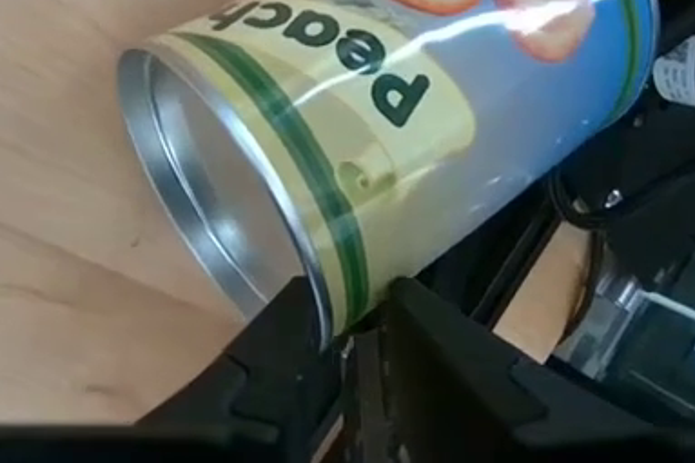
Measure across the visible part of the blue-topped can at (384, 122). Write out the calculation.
Physical size ~ 10.8 cm
Edge pixels: (173, 218), (655, 1)
Size in the image = sqrt((655 - 173)**2 + (218 - 1)**2) = 529 px
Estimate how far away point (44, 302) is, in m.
0.13
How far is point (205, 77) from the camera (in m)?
0.09
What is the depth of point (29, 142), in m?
0.12
